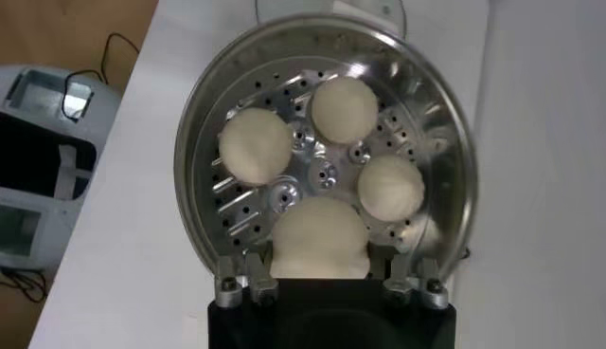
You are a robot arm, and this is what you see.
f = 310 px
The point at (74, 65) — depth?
about 42.9 in
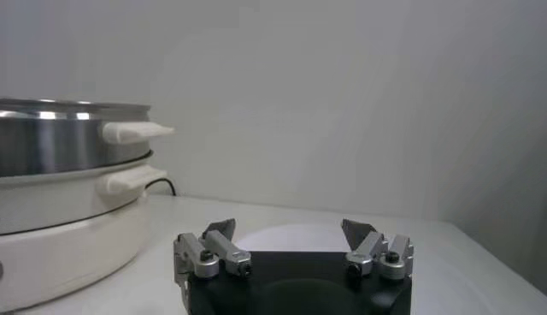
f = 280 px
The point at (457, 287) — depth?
about 14.1 in
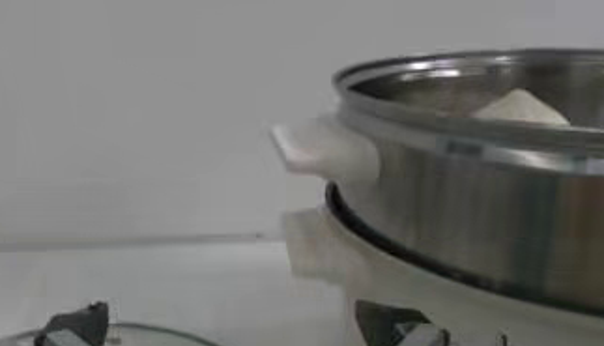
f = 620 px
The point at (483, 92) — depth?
about 18.6 in
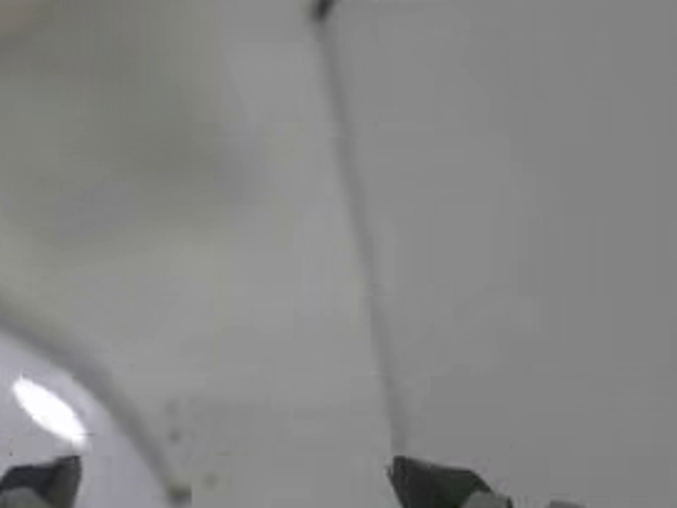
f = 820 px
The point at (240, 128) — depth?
about 17.8 in
